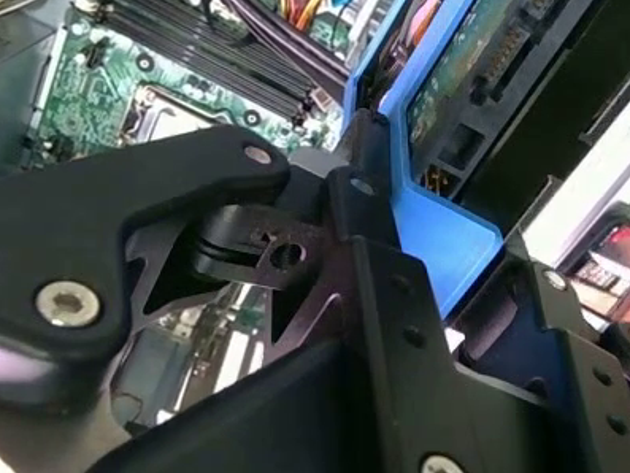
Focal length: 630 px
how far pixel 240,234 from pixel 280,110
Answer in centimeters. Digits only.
31.5

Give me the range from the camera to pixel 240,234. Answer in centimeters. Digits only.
10.4

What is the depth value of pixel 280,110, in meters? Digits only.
0.408

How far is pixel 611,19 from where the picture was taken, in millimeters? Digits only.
109

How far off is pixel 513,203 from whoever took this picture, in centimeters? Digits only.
13.1

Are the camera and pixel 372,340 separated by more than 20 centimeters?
nope

